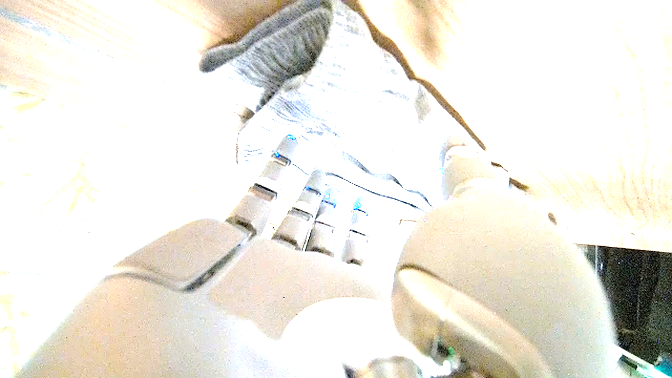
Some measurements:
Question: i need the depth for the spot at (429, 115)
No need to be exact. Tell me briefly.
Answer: Approximately 159 millimeters.

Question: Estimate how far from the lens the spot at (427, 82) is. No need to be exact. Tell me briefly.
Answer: Approximately 153 millimeters.

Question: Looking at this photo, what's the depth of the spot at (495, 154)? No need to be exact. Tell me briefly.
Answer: I'd estimate 236 millimeters.

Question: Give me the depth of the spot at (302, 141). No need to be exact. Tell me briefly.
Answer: 225 millimeters from the camera.

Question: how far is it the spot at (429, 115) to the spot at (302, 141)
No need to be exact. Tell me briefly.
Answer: About 118 millimeters, straight-line.

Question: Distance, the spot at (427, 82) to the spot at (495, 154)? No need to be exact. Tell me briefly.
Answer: approx 134 millimeters

